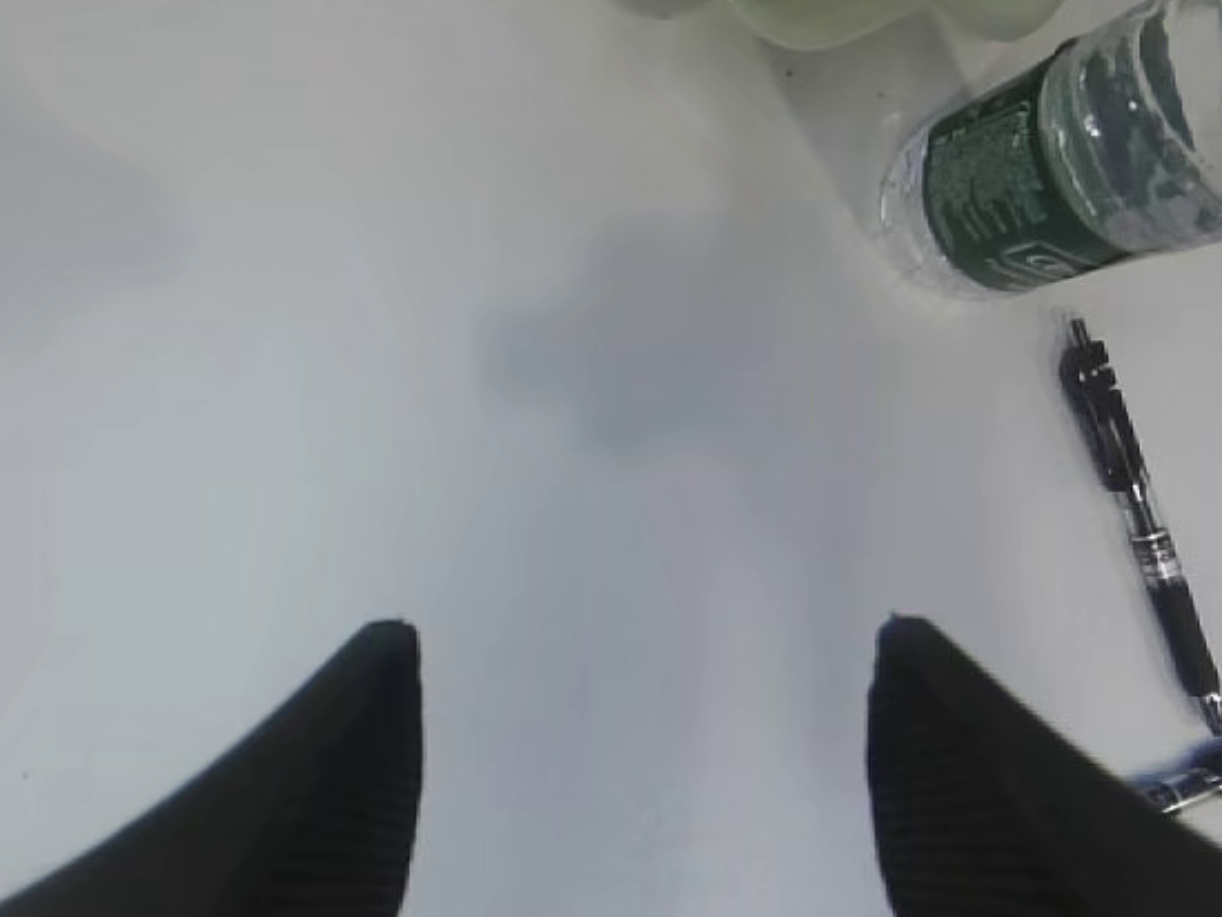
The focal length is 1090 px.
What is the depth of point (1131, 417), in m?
0.38
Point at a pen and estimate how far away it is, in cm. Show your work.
Position in the image: (1089, 381)
Endpoints: (1070, 325), (1209, 729)
Span in the image = sqrt((1209 - 1070)^2 + (729 - 325)^2) = 427 px
Real span ≈ 14.5 cm
Distance = focal length * real span / span in the image = 1090 * 14.5 / 427 = 37.0 cm
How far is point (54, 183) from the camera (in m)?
0.27
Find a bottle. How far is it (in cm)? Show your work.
Position in the image: (1178, 125)
Endpoints: (1090, 33), (1162, 251)
Span in the image = sqrt((1162 - 1090)^2 + (251 - 33)^2) = 230 px
Real span ≈ 5.6 cm
Distance = focal length * real span / span in the image = 1090 * 5.6 / 230 = 26.5 cm
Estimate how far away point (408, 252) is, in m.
0.30
